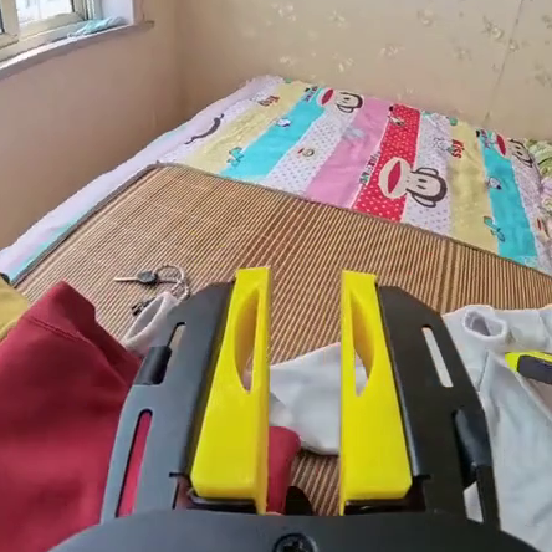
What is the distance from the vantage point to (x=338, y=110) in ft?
3.976

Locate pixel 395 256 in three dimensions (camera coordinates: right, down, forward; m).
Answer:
(0.243, -0.039, 0.682)

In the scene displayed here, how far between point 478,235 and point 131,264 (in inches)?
30.26

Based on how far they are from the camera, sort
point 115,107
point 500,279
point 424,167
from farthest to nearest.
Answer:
1. point 115,107
2. point 424,167
3. point 500,279

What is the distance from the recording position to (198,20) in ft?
4.539

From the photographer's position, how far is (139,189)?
843 millimetres

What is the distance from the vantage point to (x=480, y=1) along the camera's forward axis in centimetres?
89.0

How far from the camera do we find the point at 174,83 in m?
1.586

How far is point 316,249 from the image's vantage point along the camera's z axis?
2.296 feet

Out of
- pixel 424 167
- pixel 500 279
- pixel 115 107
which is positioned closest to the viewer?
pixel 500 279

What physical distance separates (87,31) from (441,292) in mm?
1514

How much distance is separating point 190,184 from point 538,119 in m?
1.313

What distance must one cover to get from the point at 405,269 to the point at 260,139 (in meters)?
0.631

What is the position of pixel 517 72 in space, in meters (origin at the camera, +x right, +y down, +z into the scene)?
(0.890, -0.778, 0.987)

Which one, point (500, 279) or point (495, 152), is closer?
point (500, 279)

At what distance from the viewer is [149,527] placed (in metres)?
0.049

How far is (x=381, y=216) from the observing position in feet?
2.536

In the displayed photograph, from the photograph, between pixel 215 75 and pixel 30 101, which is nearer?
pixel 30 101

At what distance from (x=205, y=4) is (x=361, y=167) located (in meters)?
1.169

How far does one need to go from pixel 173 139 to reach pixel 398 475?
1.128m

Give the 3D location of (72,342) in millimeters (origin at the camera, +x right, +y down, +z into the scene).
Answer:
(-192, 61, 298)

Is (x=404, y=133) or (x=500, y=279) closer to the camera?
(x=500, y=279)

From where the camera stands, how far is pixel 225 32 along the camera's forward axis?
1.380m
